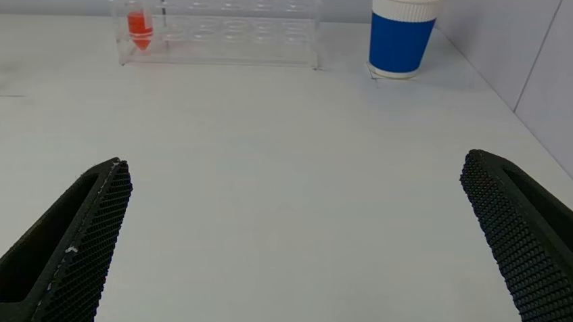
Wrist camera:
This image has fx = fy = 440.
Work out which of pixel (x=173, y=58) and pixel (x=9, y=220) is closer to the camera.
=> pixel (x=9, y=220)
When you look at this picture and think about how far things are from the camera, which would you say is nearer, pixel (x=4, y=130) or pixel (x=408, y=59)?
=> pixel (x=4, y=130)
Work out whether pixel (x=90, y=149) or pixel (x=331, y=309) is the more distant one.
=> pixel (x=90, y=149)
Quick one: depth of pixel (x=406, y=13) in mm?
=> 473
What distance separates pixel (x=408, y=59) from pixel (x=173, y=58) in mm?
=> 275
